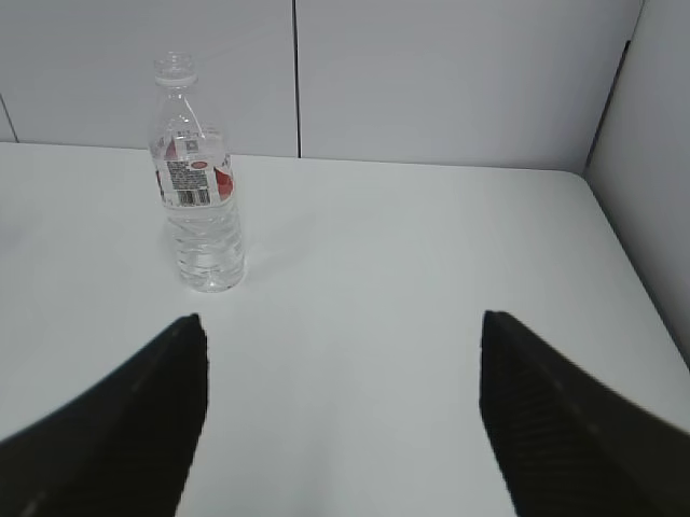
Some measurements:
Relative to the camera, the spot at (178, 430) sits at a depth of 0.102 metres.
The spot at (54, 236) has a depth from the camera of 0.556 metres.
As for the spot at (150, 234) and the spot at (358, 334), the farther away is the spot at (150, 234).
